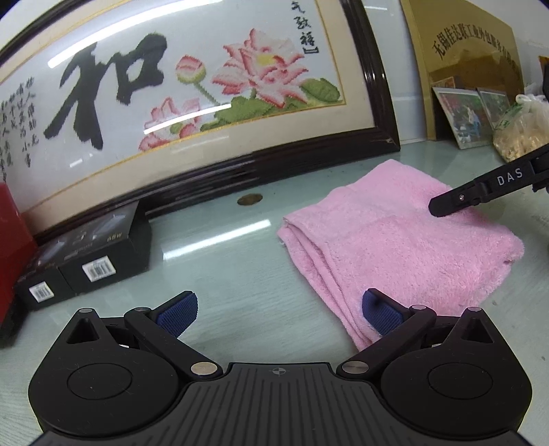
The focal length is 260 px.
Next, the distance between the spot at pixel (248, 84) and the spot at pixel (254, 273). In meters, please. 0.270
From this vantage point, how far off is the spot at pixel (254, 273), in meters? 0.217
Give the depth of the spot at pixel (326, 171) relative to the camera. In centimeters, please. 37.6
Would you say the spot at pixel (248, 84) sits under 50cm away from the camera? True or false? true
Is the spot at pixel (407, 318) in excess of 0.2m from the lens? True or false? false
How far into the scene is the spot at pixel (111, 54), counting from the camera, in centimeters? 25.1
